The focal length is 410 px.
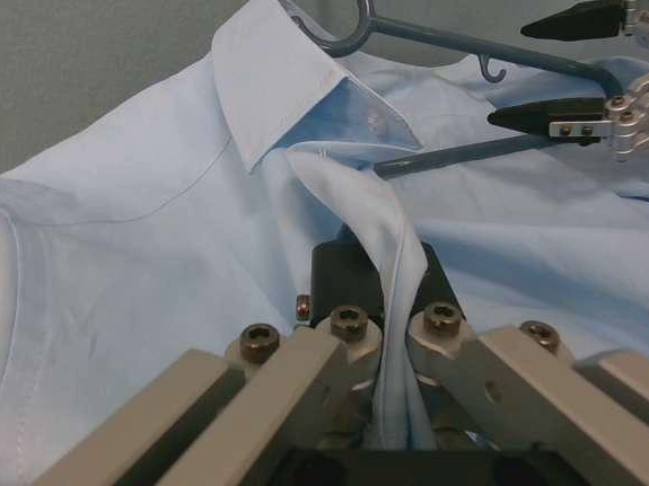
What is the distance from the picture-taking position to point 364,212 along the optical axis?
6.63 inches

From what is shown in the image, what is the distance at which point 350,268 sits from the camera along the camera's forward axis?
162mm

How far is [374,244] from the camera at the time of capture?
0.16 metres

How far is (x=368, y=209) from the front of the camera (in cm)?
16.8

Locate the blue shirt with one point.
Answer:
(131,244)

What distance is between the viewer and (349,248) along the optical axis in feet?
0.57

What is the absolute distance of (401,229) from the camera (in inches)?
6.26
